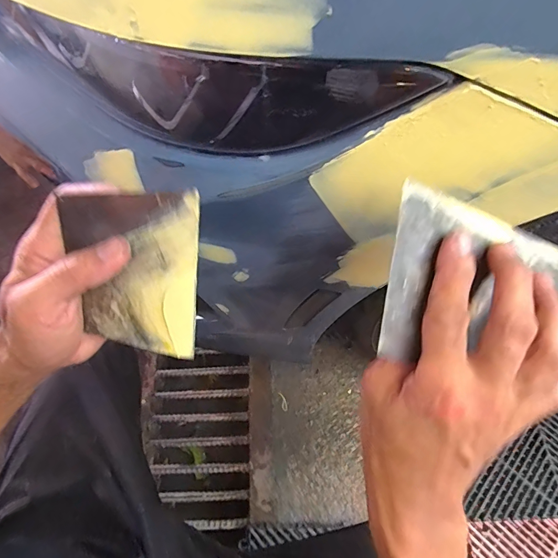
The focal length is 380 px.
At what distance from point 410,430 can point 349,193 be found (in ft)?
0.547

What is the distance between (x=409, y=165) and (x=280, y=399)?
0.680 m

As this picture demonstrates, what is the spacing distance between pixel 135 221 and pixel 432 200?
0.180m

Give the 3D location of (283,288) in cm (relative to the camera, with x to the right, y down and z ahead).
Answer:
(0.5, 1.1, 42.3)

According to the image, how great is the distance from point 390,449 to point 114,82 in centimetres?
39.2

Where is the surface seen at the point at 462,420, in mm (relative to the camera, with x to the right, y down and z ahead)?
(97, 75, 202)

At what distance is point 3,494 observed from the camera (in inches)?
19.78

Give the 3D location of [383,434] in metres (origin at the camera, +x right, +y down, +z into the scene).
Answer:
(0.062, 0.092, 0.224)

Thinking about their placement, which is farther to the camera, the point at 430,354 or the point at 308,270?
the point at 308,270

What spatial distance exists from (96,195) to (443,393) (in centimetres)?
23.0

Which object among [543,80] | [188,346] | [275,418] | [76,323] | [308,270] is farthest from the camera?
[275,418]

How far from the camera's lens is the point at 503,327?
20.3cm

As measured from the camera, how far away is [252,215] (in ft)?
1.057

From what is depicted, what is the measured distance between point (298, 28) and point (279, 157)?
93 mm

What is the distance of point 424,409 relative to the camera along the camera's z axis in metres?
0.208

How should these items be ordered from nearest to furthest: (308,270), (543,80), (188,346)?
(543,80)
(188,346)
(308,270)

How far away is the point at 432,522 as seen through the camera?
0.224m

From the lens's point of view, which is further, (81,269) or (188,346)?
(188,346)

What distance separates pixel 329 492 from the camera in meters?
0.752

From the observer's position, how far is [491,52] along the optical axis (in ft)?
0.667

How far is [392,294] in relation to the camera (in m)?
0.222

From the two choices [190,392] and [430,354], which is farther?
[190,392]

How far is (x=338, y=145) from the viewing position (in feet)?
0.866
